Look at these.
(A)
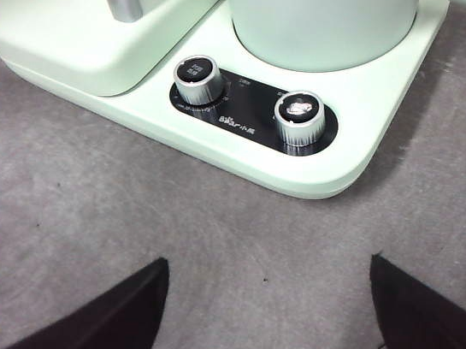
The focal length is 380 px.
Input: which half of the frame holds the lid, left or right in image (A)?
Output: left
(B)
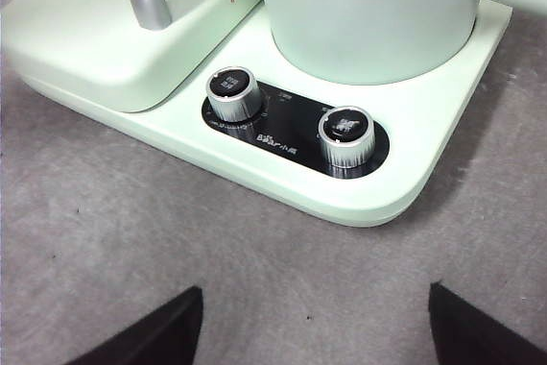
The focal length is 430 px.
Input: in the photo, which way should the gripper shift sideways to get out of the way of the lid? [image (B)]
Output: right
